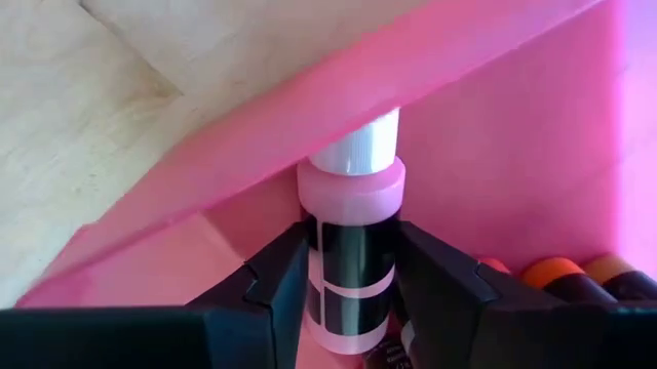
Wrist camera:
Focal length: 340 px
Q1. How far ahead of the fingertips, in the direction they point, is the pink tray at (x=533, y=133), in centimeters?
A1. 3.1 cm.

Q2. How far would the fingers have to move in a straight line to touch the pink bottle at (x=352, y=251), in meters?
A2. 0.015 m.

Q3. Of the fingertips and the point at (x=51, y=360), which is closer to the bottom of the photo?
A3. The point at (x=51, y=360).

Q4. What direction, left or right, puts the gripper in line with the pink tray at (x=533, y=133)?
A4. Right.

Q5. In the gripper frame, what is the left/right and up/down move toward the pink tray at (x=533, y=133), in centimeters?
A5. Right 6.9 cm / up 2.8 cm.

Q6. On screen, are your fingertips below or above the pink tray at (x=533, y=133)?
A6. Below.

